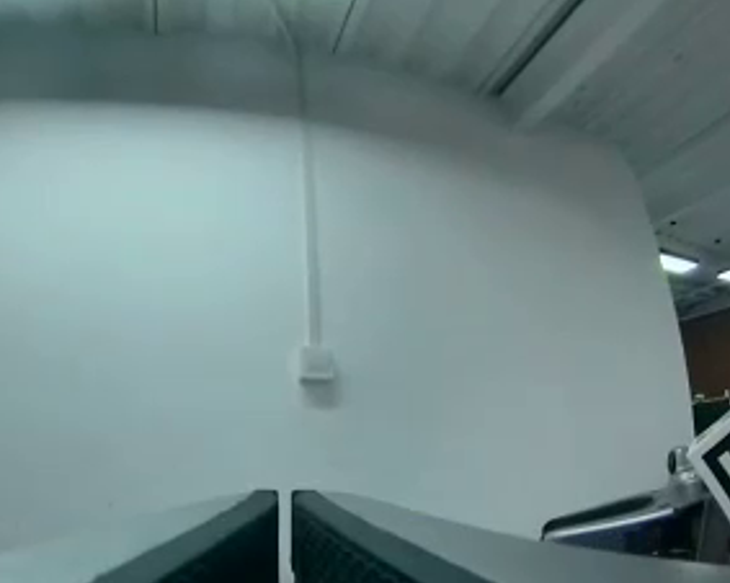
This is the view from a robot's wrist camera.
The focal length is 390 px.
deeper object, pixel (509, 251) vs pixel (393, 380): Pixel (509, 251)
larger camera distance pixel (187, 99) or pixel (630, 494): Pixel (630, 494)
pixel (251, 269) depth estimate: 1.1 m
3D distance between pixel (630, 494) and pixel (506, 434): 0.8 m
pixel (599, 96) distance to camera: 2.0 m
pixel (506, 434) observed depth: 1.3 m
